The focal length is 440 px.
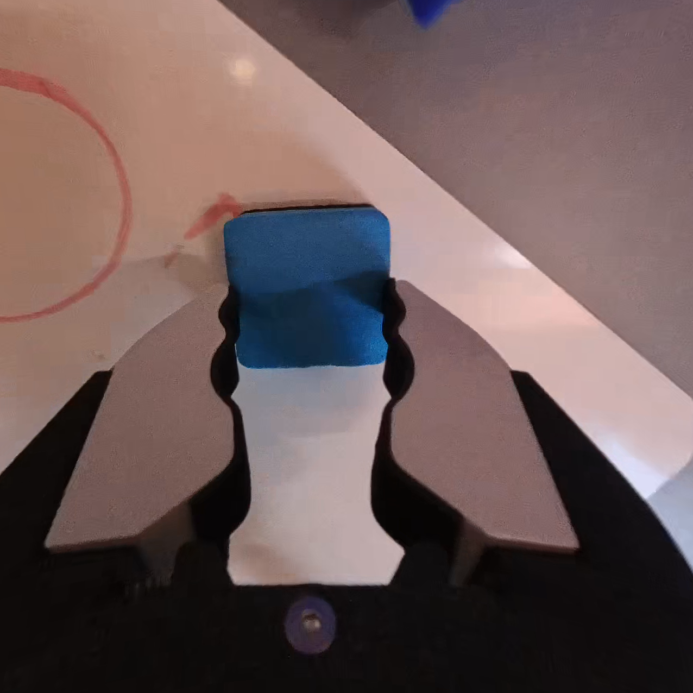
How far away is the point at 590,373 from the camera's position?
0.580 feet

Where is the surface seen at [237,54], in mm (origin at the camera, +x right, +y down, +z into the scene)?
(-35, -93, 129)

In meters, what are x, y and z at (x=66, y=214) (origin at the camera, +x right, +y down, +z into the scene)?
(-0.098, -0.047, 0.142)

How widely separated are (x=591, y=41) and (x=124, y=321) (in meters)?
0.181

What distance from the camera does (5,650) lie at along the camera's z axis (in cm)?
5.0

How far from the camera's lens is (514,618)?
0.177 feet

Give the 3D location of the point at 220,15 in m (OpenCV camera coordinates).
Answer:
(-0.039, -0.103, 0.125)

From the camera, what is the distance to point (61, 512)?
64 millimetres

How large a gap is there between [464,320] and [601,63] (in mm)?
91

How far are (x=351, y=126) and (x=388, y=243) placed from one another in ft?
0.144

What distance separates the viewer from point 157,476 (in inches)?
2.75

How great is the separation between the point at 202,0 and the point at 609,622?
17.2 centimetres

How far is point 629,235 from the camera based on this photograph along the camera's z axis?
0.159 metres

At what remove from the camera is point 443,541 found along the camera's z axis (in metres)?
0.069

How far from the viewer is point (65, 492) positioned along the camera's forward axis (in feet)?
0.217

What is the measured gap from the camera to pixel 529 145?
0.478 ft
